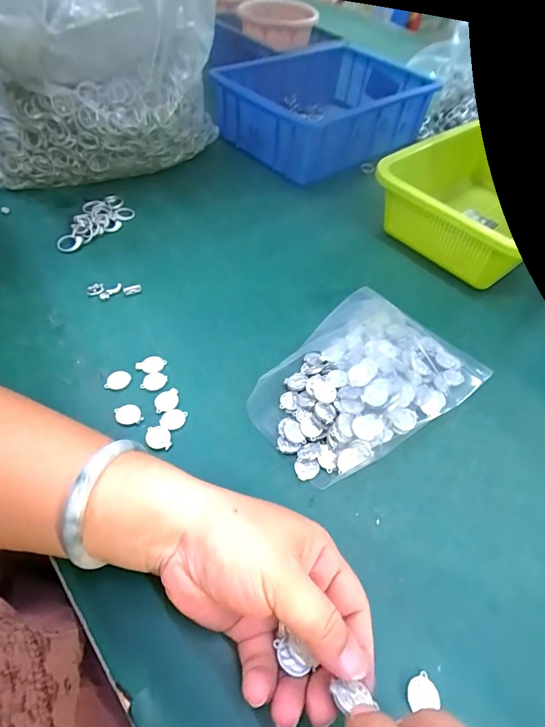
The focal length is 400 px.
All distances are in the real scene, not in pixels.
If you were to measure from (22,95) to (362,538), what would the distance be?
49.4 centimetres

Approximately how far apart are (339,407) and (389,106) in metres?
0.474

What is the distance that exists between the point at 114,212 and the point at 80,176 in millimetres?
66

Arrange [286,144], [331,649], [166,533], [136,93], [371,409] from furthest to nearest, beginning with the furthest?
[286,144]
[136,93]
[371,409]
[166,533]
[331,649]

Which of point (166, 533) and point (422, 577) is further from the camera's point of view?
point (422, 577)

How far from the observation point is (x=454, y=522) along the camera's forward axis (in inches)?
10.80

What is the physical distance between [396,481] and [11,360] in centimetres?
32.3

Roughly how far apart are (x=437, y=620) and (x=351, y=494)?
0.281 ft

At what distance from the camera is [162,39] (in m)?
0.416

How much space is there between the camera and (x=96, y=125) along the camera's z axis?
1.323ft

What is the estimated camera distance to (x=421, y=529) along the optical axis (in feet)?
0.882

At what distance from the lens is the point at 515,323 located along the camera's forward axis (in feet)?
1.337

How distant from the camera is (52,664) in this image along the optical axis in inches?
6.82

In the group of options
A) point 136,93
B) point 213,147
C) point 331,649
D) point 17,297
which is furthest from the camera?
point 213,147

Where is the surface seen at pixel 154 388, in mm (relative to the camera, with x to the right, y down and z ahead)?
(-95, 20, 319)

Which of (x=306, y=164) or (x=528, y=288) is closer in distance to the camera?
(x=528, y=288)

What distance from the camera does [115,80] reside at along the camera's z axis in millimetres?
423

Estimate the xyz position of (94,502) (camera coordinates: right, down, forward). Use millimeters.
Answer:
(-89, 70, 200)

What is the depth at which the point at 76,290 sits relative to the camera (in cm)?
37.6

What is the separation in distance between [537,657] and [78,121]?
0.571 m

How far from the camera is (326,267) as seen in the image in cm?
43.3

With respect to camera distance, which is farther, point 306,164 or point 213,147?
point 213,147

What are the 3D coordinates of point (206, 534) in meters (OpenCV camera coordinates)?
(-0.031, 0.080, 0.187)
